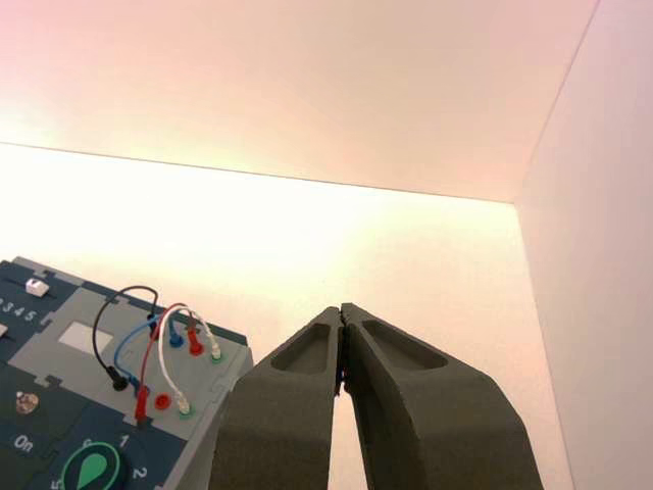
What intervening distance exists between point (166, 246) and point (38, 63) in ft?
1.21

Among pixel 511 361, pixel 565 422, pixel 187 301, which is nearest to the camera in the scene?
pixel 565 422

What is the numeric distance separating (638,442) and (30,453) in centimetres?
49.0

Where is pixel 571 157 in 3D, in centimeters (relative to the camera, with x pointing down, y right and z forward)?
(-10.6, 29.7, 52.9)

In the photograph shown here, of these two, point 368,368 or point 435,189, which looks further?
point 435,189

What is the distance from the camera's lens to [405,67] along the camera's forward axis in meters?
0.59

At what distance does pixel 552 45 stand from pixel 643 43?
14.8 centimetres

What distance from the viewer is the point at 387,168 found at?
70.7 centimetres

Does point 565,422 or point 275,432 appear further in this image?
point 565,422

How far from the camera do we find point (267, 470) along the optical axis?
2.73 inches

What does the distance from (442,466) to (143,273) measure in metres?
0.59

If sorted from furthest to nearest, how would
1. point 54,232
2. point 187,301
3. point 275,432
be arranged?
point 54,232 → point 187,301 → point 275,432

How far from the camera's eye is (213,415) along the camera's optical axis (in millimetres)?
372

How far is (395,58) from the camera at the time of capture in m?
0.59

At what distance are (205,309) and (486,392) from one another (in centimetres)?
51.4

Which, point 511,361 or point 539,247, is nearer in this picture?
point 511,361

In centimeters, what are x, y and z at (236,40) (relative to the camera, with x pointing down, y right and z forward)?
(-28.6, -12.6, 59.9)

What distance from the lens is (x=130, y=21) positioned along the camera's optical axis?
1.979 feet

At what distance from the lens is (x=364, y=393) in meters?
0.11

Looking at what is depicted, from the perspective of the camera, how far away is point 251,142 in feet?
2.34

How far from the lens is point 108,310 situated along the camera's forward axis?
44.5cm

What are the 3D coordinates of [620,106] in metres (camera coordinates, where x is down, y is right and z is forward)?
(-0.139, 0.295, 0.437)

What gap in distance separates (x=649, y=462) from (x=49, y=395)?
1.632ft
